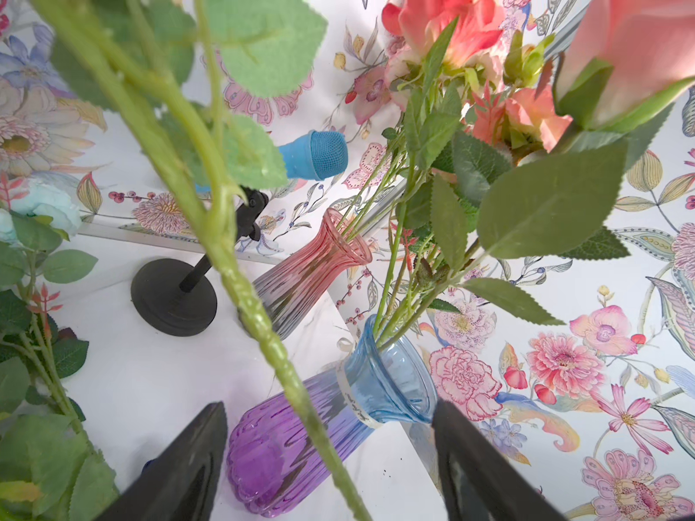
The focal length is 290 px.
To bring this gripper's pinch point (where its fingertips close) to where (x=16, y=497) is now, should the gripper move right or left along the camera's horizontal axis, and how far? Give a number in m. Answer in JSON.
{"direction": "left", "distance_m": 0.188}

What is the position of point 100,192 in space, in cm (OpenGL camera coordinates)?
(-31.5, 8.1, -35.2)

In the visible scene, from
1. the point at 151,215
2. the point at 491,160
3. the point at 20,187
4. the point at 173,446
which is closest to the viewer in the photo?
the point at 173,446

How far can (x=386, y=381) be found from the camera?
0.24 m

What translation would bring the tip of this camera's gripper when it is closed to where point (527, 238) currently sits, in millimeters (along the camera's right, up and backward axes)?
(95, 59, -56)

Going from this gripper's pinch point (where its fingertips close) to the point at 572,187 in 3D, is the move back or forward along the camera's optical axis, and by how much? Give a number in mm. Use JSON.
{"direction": "forward", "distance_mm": 30}

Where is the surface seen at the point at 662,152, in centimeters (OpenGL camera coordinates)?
(57.7, 18.6, -56.7)

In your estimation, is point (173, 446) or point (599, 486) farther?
point (599, 486)

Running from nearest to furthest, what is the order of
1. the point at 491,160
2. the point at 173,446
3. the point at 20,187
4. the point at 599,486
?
the point at 173,446 < the point at 491,160 < the point at 20,187 < the point at 599,486

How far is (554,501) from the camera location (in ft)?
1.92

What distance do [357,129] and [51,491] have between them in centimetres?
53.9

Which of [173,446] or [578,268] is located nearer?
[173,446]

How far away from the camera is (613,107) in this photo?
11.7 cm

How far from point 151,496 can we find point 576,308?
73.1 centimetres

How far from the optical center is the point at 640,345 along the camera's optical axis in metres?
0.56

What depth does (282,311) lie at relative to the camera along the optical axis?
44.7 cm

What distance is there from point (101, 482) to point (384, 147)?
602 millimetres

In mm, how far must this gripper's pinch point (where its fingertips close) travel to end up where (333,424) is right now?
204

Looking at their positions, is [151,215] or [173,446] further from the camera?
[151,215]

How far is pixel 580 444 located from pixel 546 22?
2.501 feet

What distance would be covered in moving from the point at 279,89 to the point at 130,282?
36.7 centimetres

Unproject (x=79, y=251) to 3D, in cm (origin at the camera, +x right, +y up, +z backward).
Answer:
(-26.0, 0.8, -26.8)

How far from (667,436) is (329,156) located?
0.71 m

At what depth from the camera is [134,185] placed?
1.217 feet

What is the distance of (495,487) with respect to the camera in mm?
65

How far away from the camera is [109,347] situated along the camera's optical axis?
0.29 meters

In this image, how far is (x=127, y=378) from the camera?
28.6 centimetres
